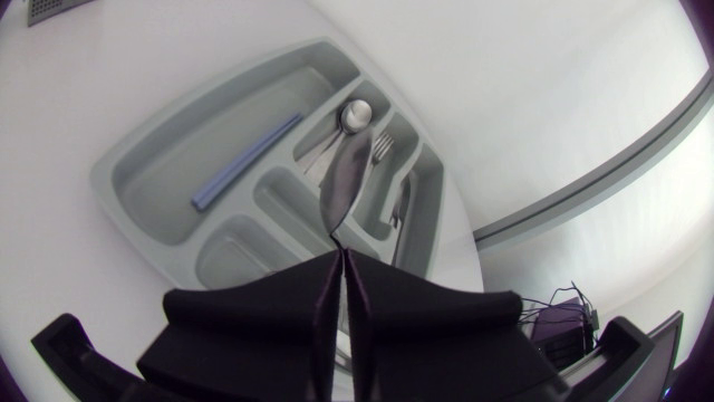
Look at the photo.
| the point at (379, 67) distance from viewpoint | 591 millimetres |
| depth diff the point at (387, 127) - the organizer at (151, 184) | 233 millimetres |
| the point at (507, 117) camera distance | 547 millimetres |
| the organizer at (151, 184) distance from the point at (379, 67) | 583 millimetres |
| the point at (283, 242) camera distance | 167 millimetres |
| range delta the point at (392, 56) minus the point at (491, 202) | -143 millimetres |
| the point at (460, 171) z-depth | 692 millimetres |
